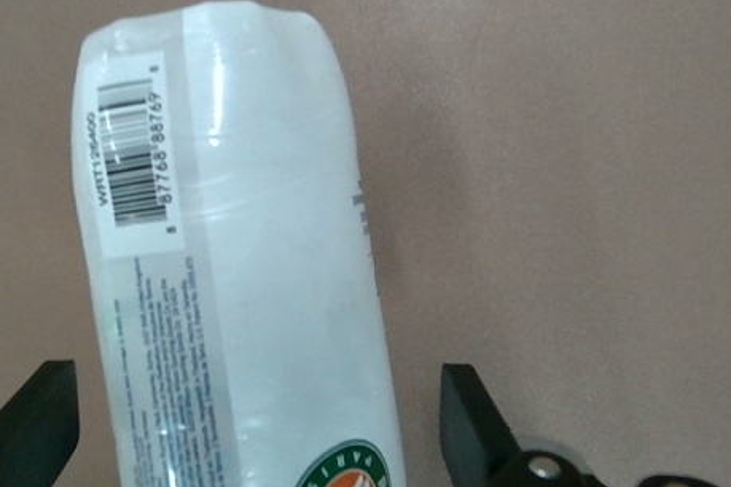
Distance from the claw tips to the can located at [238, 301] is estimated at 0.048 metres.
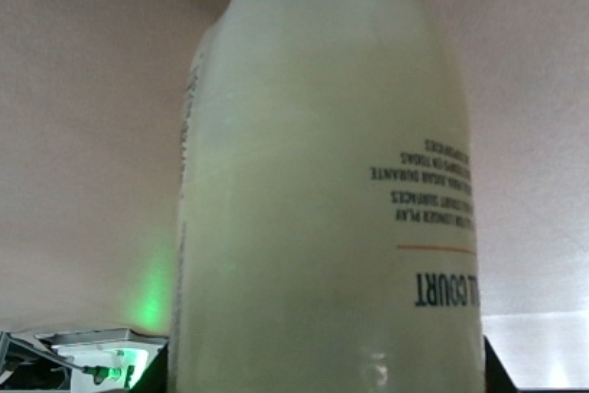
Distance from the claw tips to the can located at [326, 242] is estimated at 0.075 metres.
